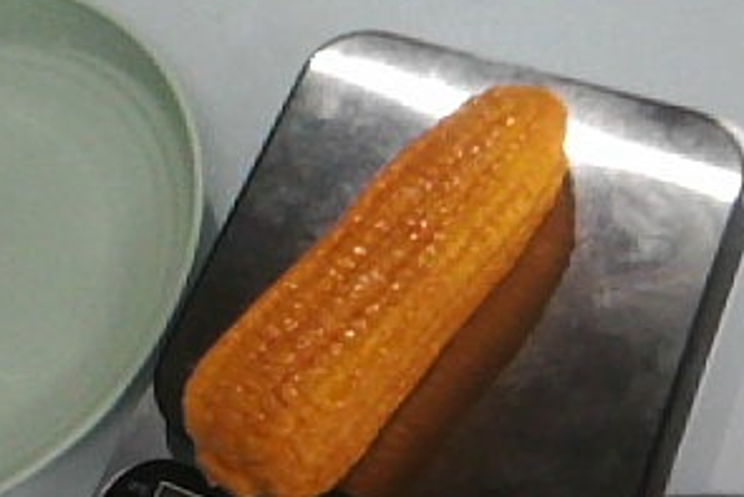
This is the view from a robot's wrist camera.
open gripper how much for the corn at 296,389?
Around 4.1 centimeters
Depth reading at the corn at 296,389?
Around 29.5 centimeters
